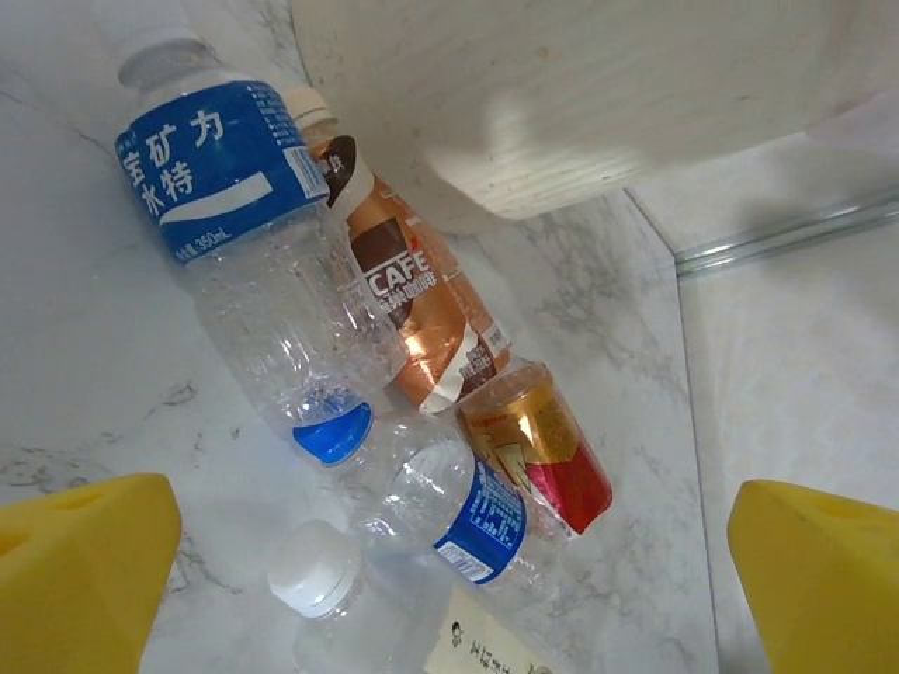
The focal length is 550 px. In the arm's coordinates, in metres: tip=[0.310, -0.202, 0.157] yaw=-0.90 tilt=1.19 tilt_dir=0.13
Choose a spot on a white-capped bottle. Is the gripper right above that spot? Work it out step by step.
White-capped bottle: at (219, 169)
Spot straight below the gripper: (105, 527)
Offset right in the image ≈ -0.014 m (measured in the arm's xy plane; from this camera angle, the point appears right of the landing spot)
Offset up in the image ≈ 0.107 m
Image right, in the arm's axes = (cos(yaw), sin(yaw)) = (cos(-0.90), sin(-0.90)) = (0.622, -0.783)
Image up, in the arm's axes = (-sin(yaw), cos(yaw)) = (0.783, 0.622)
Move = offset right × image right + offset up × image up = -0.014 × (0.622, -0.783) + 0.107 × (0.783, 0.622) = (0.075, 0.078) m
New position = tip + move = (0.310, -0.202) + (0.075, 0.078) = (0.385, -0.124) m
Length of the move = √(0.075² + 0.078²) = 0.108 m
Lined up (within 0.02 m)? 0.108 ≥ 0.02, so no
